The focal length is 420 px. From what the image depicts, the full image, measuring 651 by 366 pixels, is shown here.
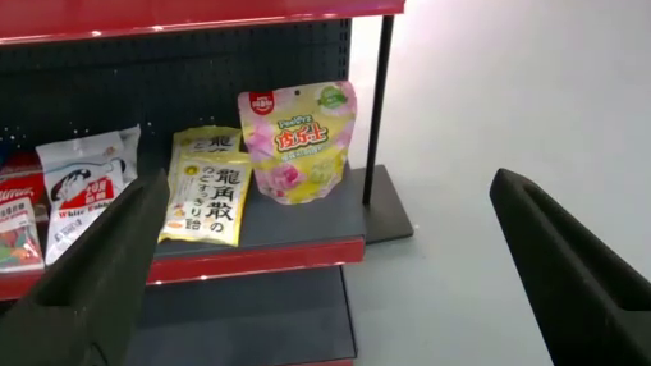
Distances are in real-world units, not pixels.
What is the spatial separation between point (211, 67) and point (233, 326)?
0.602 m

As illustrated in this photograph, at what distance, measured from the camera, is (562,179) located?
1449 millimetres

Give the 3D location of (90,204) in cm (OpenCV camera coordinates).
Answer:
(-38.4, 3.5, 65.8)

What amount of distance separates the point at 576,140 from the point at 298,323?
47.66 inches

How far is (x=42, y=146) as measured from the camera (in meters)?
0.697

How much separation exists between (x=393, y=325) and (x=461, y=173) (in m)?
0.596

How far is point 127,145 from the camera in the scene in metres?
0.752

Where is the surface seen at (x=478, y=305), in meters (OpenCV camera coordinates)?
(0.411, 0.330, 1.141)

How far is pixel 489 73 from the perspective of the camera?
172.3 cm

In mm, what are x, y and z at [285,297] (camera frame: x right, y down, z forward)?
(-99, 290, 1039)

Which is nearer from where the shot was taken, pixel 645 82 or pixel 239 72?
pixel 239 72

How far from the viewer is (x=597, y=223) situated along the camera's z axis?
1.342m

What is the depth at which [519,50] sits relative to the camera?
71.43 inches

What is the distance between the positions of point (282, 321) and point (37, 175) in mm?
610

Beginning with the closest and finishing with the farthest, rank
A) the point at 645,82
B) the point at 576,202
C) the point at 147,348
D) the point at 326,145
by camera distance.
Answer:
the point at 326,145 < the point at 147,348 < the point at 576,202 < the point at 645,82

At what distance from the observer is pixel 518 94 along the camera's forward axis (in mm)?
1671

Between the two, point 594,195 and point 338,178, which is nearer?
point 338,178

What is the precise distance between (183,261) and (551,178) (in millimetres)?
1274

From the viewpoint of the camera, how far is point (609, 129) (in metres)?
1.601

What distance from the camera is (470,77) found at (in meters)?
1.703

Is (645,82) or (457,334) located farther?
(645,82)

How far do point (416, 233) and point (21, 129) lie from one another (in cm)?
102.9

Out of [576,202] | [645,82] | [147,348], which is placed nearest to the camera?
[147,348]
